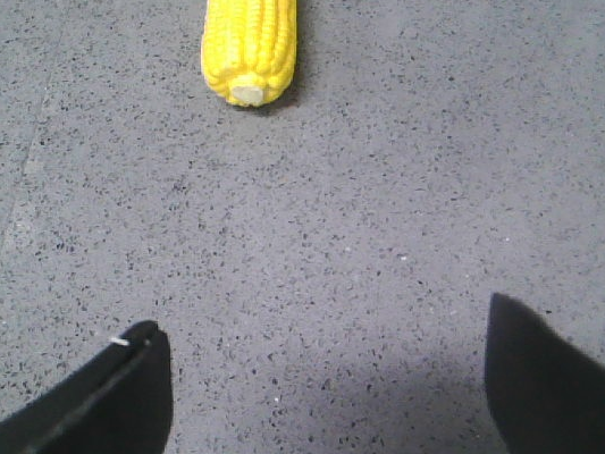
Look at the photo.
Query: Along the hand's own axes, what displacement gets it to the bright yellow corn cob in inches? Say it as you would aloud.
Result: two inches to the left, two inches up and eight inches forward
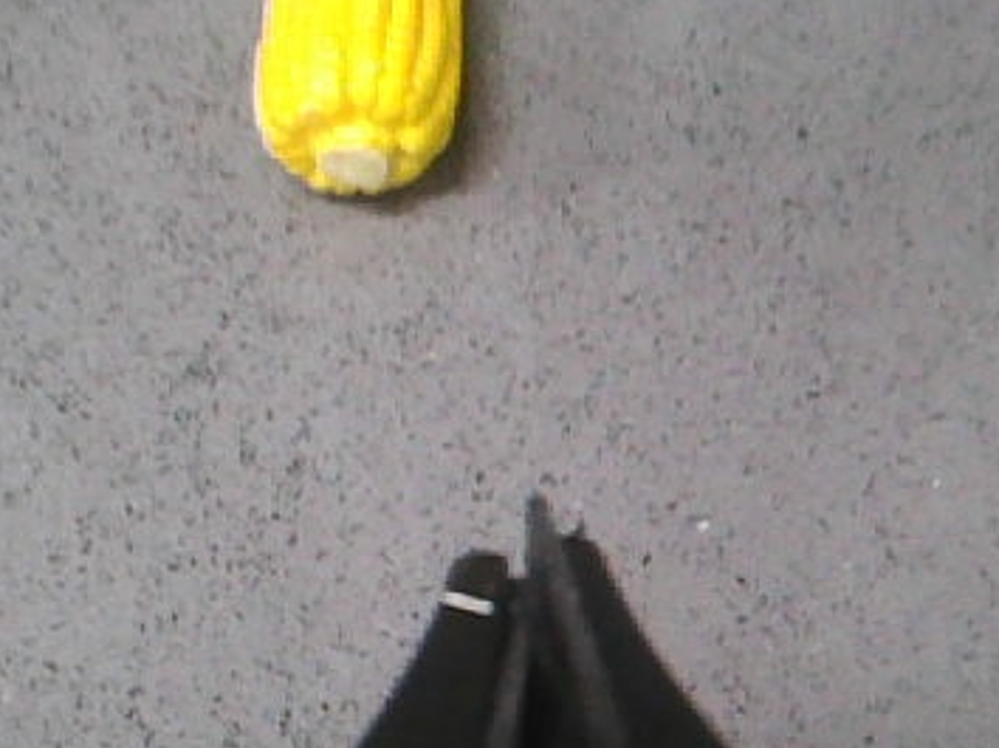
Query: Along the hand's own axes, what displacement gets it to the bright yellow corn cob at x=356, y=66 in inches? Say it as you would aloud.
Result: two inches to the left, zero inches up and nine inches forward
